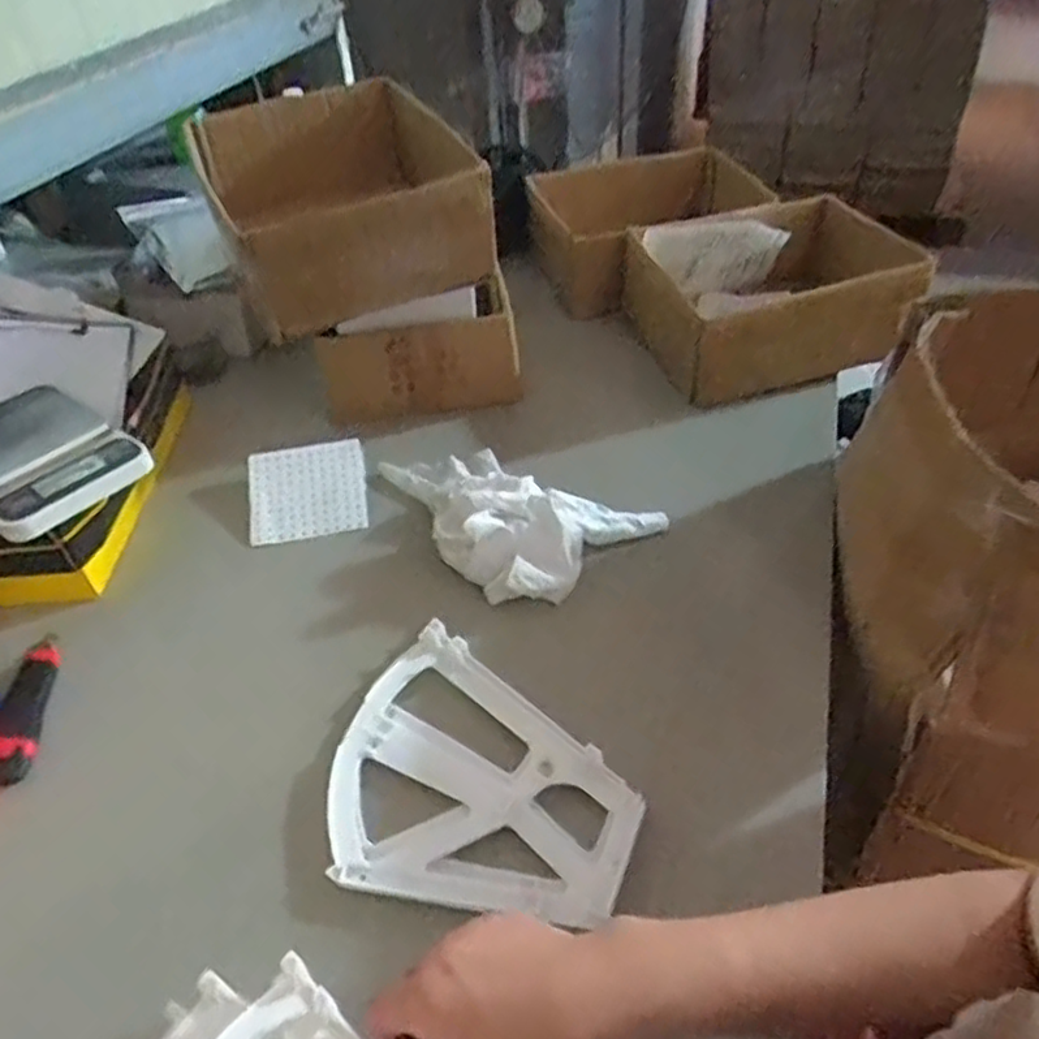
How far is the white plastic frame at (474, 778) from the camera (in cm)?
63.5
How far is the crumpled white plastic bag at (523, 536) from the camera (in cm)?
84.4
